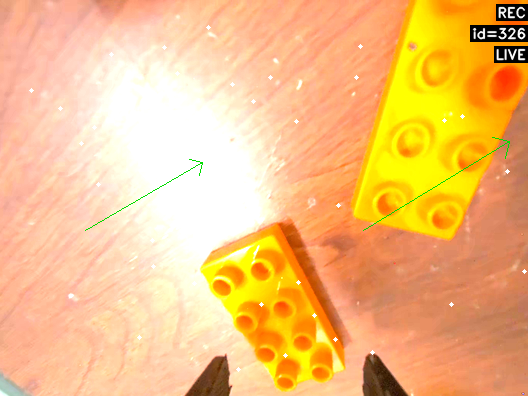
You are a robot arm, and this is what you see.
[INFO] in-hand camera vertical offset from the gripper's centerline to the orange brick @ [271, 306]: 2.3 cm up.
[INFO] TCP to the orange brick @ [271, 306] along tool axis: 0.7 cm.
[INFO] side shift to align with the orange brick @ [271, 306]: 1.0 cm to the left.
